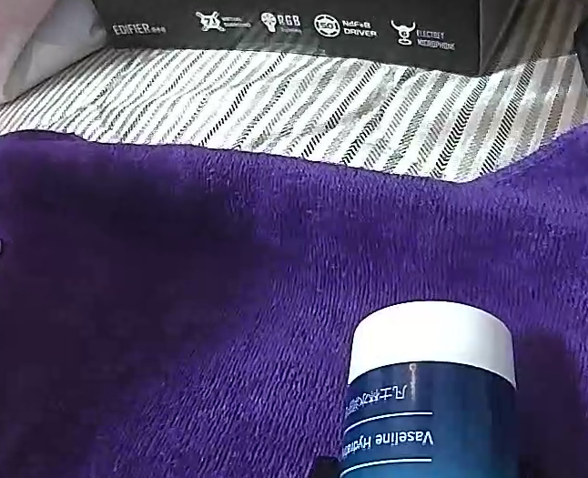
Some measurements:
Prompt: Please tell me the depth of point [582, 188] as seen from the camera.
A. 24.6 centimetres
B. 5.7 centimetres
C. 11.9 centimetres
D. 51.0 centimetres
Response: C

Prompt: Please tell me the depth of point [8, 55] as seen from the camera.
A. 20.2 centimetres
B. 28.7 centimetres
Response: B

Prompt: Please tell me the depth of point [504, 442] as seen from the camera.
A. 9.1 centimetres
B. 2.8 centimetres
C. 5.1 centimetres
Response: A

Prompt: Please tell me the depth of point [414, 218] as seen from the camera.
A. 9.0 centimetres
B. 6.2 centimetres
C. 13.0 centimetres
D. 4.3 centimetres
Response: C

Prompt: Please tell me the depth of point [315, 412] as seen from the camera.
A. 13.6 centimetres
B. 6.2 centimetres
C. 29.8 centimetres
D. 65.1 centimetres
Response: A

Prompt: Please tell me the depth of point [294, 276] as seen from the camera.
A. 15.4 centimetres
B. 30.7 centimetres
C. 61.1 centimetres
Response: A

